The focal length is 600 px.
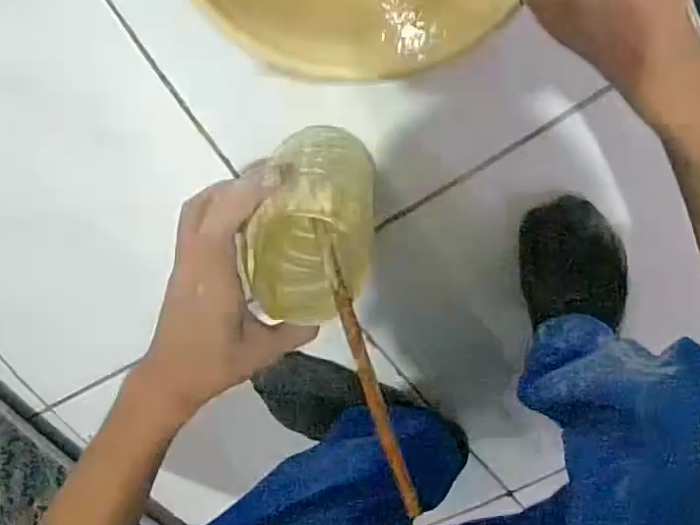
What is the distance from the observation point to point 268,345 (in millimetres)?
375

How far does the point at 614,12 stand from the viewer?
21.0cm

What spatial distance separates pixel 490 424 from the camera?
25.75 inches

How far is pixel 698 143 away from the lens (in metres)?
0.234

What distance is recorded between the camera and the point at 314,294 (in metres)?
0.440

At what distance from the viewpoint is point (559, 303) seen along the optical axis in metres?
0.508

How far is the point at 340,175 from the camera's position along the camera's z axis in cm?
39.0

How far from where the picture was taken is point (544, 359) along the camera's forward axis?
1.567 ft

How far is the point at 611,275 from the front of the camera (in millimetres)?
499
